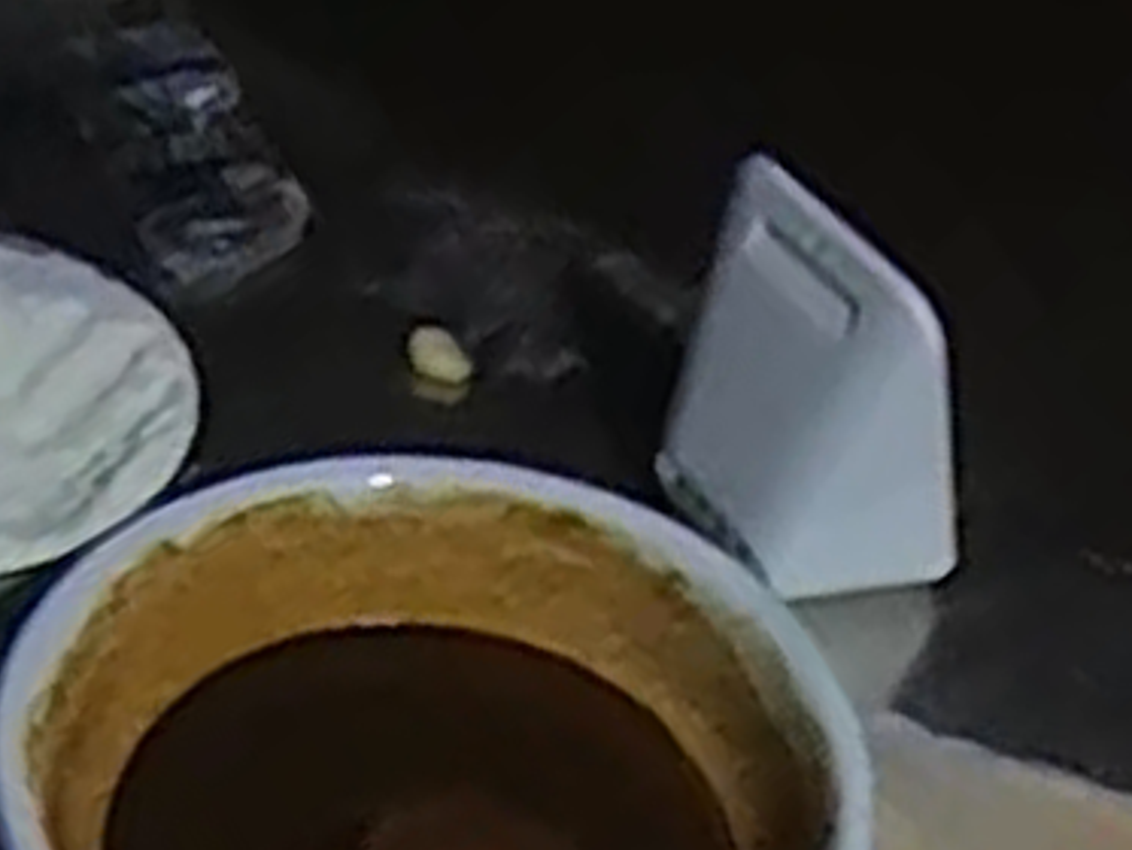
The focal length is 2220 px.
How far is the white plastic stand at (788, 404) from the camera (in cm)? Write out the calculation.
Edges: (771, 158), (788, 600)
True size ~ 15.9 cm
Apparent size = sqrt((788 - 771)**2 + (600 - 158)**2) = 442 px
Distance = focal length * true size / apparent size = 2220 * 15.9 / 442 = 79.9 cm
